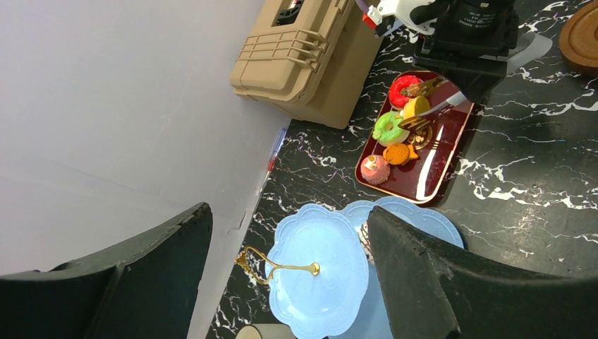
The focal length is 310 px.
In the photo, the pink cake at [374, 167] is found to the right of the gripper.
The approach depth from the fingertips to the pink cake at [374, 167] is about 0.28 meters.
